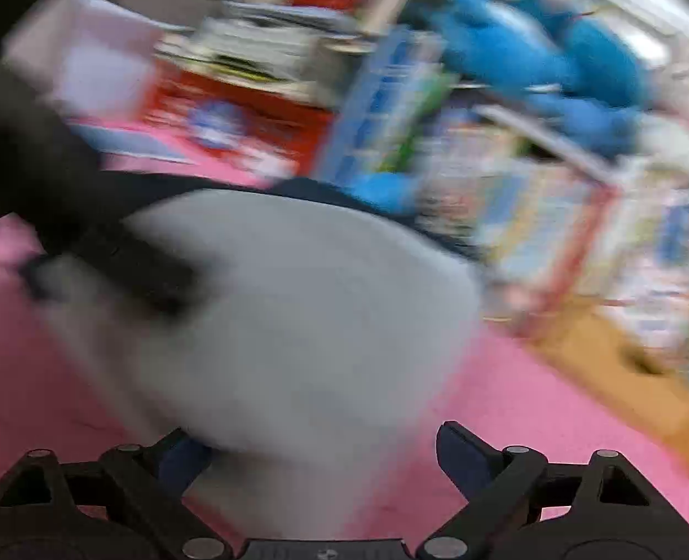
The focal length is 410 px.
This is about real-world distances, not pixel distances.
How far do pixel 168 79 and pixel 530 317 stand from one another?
647mm

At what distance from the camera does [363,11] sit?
0.472 metres

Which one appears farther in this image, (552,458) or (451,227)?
(451,227)

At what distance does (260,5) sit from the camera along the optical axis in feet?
1.637

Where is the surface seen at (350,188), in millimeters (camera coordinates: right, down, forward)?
(8, -112, 497)

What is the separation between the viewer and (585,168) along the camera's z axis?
1.394ft

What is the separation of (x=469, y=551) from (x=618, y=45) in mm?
557

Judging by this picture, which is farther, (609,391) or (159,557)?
(609,391)

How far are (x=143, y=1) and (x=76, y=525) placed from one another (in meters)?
0.739

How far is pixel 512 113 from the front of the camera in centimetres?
44.9

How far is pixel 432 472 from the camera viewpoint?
18.5cm

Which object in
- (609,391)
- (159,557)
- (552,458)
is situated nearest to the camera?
(159,557)

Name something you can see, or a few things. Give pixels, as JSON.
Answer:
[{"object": "grey garment", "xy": [295, 315]}]

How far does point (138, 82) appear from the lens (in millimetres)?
584

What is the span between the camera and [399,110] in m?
0.482

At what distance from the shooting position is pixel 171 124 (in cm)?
60.5

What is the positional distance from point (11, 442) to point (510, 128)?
1.753ft

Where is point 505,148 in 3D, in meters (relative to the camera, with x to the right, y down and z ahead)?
(0.197, -0.166, 0.466)
